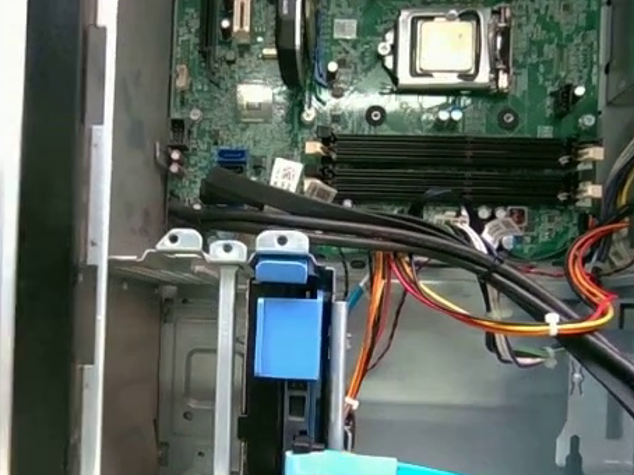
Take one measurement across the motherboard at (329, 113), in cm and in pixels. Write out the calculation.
Actual size ≈ 24.7 cm
Edges: (170, 110), (597, 120)
Size in pixels = √((597 − 170)² + (120 − 110)²) = 427 px
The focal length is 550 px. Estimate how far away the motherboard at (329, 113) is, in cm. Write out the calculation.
Distance from the camera = focal length × actual size / size in pixels = 550 × 24.7 / 427 = 31.8 cm
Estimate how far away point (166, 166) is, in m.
0.33
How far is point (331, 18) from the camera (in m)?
0.33
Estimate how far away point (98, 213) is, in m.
0.18
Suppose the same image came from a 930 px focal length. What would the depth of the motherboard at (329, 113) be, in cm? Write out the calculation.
Distance from the camera = focal length × actual size / size in pixels = 930 × 24.7 / 427 = 53.8 cm
